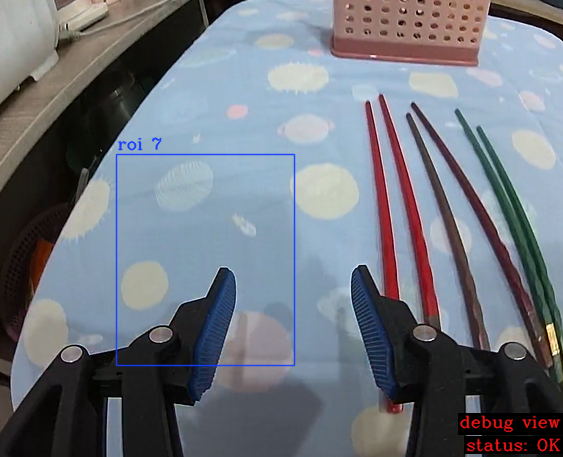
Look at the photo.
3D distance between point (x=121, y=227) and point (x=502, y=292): 262 millimetres
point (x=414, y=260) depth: 177 millimetres
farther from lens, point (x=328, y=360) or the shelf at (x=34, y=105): the shelf at (x=34, y=105)
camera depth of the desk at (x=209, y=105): 277 millimetres
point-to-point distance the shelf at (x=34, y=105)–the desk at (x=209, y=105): 209 millimetres
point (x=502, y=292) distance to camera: 157 millimetres
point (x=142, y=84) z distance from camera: 561 millimetres
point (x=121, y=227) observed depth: 214 millimetres
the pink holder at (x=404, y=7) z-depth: 246 millimetres
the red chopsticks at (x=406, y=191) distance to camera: 201 millimetres
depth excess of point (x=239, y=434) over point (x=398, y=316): 48 millimetres
